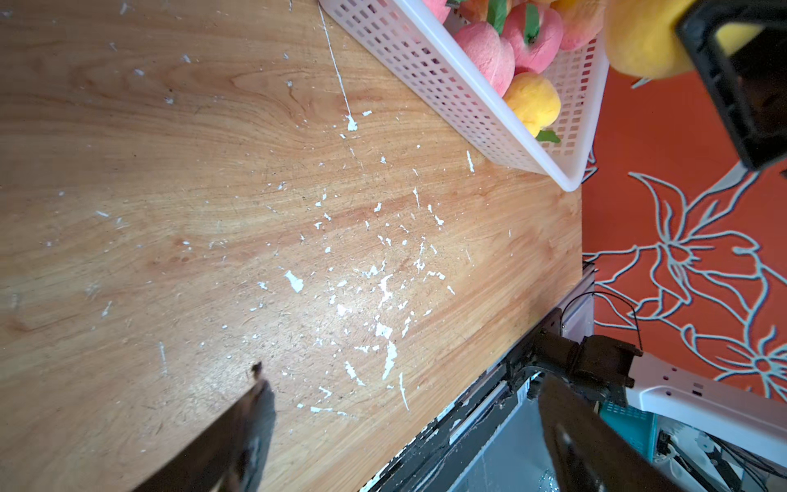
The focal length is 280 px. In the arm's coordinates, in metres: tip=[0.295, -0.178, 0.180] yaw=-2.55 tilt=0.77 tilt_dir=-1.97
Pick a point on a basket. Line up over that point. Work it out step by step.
Basket: at (397, 28)
Going straight down, the gripper lands at: (270, 293)
Offset right in the picture ≈ 0.069 m
Offset up in the picture ≈ 0.179 m
Picture right, in the arm's axes = (cos(yaw), sin(yaw)) = (cos(-2.55), sin(-2.55)) = (-0.830, -0.558)
Picture up, in the arm's axes = (-sin(yaw), cos(yaw)) = (0.558, -0.830)
Move = offset right * picture right + offset up * picture up = 0.069 * (-0.830, -0.558) + 0.179 * (0.558, -0.830) = (0.043, -0.187) m
Target = tip + move = (0.295, -0.178) + (0.043, -0.187) = (0.338, -0.365) m
Distance to move = sqrt(0.043^2 + (-0.187)^2) = 0.192 m
Lined up before the move (within 0.02 m)? 0.192 >= 0.02, so no
